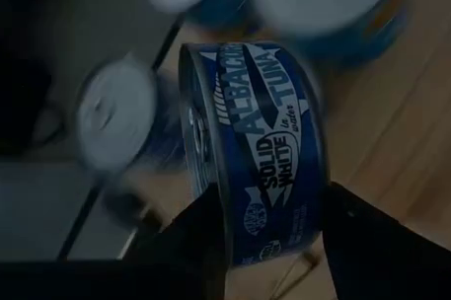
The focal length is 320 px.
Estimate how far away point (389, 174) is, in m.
0.326
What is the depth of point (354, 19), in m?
0.178
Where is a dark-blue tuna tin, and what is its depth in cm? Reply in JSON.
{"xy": [254, 152], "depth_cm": 8.5}
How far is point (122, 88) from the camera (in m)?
0.223
